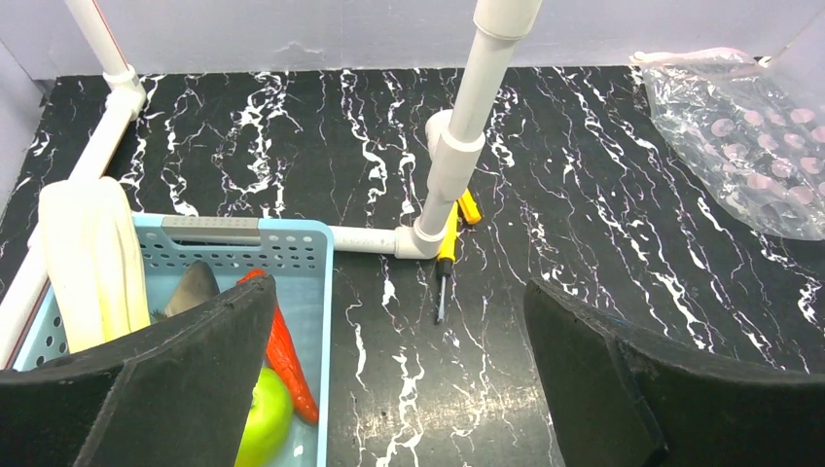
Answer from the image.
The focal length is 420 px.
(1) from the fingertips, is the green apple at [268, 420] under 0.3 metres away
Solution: Yes
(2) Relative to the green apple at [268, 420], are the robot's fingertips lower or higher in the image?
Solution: Higher
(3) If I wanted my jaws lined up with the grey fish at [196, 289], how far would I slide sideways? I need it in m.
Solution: left: 0.178
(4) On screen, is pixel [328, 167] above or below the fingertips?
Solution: Above
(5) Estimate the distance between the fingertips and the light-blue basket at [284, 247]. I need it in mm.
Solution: 253
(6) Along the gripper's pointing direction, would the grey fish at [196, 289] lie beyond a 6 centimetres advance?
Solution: Yes
